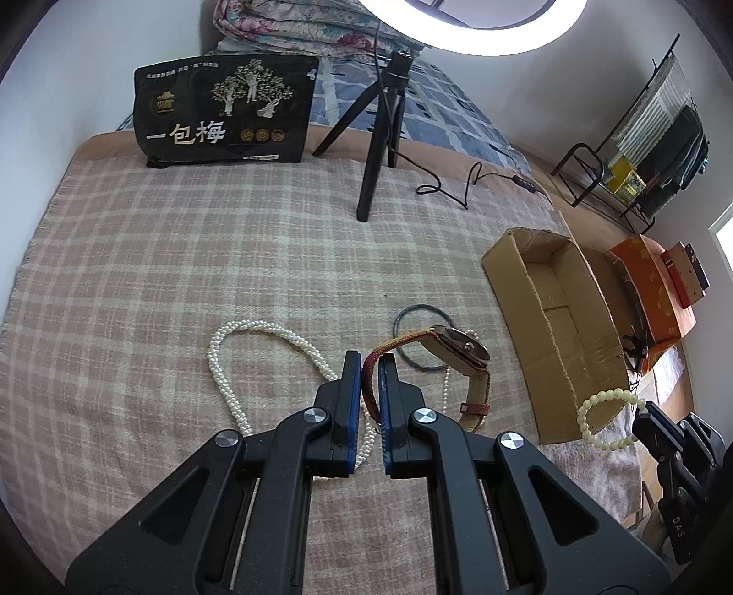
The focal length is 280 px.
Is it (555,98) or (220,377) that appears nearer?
(220,377)

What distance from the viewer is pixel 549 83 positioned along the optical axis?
44.86 inches

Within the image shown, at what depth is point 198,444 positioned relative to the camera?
0.536 feet

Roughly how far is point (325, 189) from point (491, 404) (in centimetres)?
31.3

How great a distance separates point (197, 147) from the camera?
0.277 meters

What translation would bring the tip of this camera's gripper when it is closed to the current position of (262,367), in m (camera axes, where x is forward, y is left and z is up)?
(0.082, 0.085, -0.029)

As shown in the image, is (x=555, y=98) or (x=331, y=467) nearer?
(x=331, y=467)

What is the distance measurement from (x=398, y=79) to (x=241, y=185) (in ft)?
0.716

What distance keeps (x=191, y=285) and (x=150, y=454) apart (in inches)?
6.17

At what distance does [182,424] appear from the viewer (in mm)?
166

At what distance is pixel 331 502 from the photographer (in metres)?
0.172

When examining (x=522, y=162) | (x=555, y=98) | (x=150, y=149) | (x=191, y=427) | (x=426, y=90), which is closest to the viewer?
(x=191, y=427)

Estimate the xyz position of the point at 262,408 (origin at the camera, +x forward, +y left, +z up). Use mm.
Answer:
(196, 82, -94)

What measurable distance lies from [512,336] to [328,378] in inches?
8.38

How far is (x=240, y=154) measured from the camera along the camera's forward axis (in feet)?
1.005

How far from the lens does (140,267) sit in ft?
0.700

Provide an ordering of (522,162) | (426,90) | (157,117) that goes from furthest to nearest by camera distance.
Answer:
1. (426,90)
2. (522,162)
3. (157,117)

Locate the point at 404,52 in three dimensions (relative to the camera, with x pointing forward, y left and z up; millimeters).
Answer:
(215, -39, 245)

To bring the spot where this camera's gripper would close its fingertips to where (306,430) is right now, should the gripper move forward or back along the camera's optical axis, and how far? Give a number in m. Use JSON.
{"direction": "back", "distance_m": 0.061}

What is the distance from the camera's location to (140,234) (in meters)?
0.229

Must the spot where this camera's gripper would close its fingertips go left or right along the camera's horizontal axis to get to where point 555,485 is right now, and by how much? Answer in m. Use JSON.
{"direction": "right", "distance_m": 0.046}

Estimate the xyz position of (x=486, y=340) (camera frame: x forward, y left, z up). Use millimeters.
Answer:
(287, -130, -57)

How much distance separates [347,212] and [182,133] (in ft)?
0.785

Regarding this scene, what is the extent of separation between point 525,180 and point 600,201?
222.3 cm

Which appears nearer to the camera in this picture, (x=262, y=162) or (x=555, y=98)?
(x=262, y=162)

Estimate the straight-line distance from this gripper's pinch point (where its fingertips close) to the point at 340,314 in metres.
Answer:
0.129

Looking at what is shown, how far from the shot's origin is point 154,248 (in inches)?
8.97
